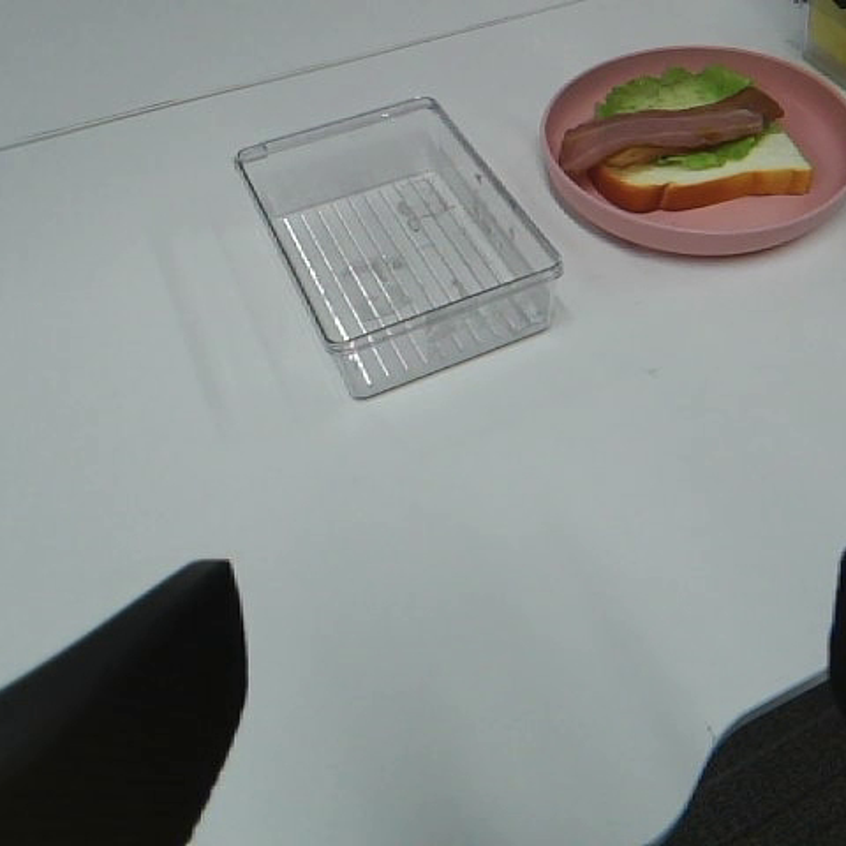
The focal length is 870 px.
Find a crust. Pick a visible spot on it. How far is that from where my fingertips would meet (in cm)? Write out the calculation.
Where the fingertips would meet: pixel (532, 613), depth ≈ 12.1 cm
Crust: pixel (753, 184), depth ≈ 56.0 cm
Forward = object depth − fingertip depth = 56.0 − 12.1 = 43.9 cm
Right of the fingertips ≈ 14.2 cm
Down from the fingertips ≈ -16.1 cm
Distance = √(forward² + right² + down²) = √(43.9² + 14.2² + (-16.1)²) = 48.9 cm
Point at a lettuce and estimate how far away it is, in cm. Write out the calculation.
Pixel: (679, 89)
Opposite edges: (606, 96), (752, 79)
Apparent size = √((752 − 606)² + (96 − 79)²) = 147 px
Actual size ≈ 10.1 cm
Depth = focal length × actual size / apparent size = 870 × 10.1 / 147 = 59.8 cm
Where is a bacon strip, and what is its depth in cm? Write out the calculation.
Pixel: (679, 131)
Opposite edges: (559, 153), (780, 106)
Apparent size = √((780 − 559)² + (153 − 106)²) = 226 px
Actual size ≈ 15.1 cm
Depth = focal length × actual size / apparent size = 870 × 15.1 / 226 = 58.1 cm
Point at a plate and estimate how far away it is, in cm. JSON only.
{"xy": [823, 124], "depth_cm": 59.5}
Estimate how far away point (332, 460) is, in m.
0.44
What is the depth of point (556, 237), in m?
0.55
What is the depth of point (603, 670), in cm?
36.7
